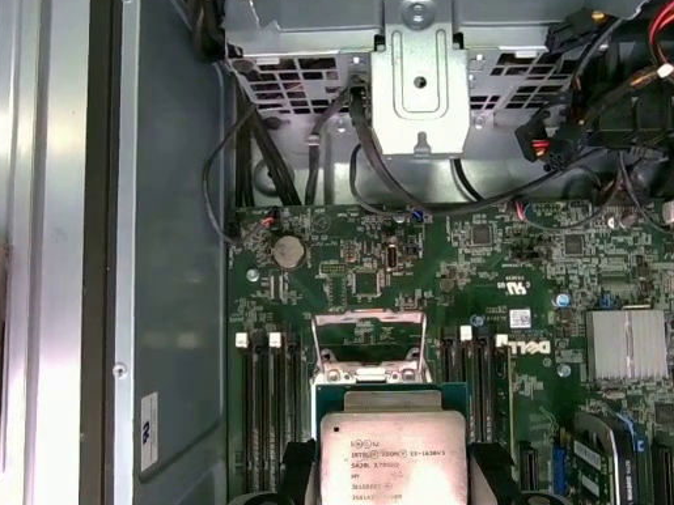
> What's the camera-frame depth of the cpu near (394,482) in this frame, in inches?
Somewhere near 6 in.
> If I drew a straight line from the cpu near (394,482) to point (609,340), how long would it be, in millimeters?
It comes to 222 mm.
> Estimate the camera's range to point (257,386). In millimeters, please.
I'd estimate 327 mm.
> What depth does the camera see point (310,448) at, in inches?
Roughly 6 in from the viewpoint.
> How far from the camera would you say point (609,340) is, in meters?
I'd estimate 0.31 m.
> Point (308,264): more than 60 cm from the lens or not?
no
